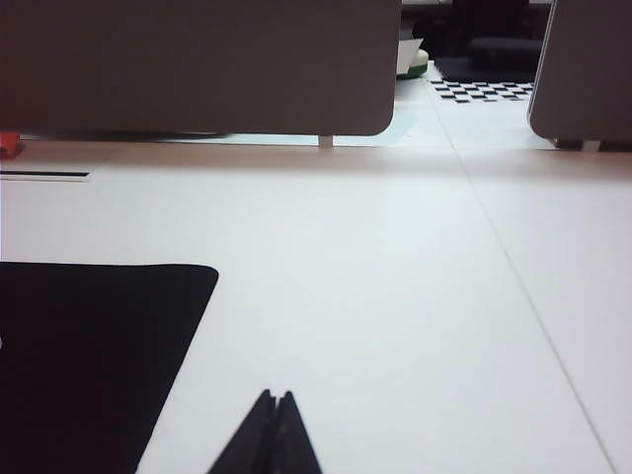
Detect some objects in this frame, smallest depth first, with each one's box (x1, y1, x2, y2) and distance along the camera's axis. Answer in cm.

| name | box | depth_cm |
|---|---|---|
| black mouse pad | [0, 263, 218, 474] | 33.0 |
| gray desk divider panel | [0, 0, 401, 135] | 62.9 |
| gray desk divider panel | [528, 0, 632, 141] | 63.1 |
| red plastic object | [0, 131, 21, 157] | 67.1 |
| black and white checkerboard | [429, 80, 533, 104] | 98.5 |
| green and white object | [397, 49, 429, 79] | 109.9 |

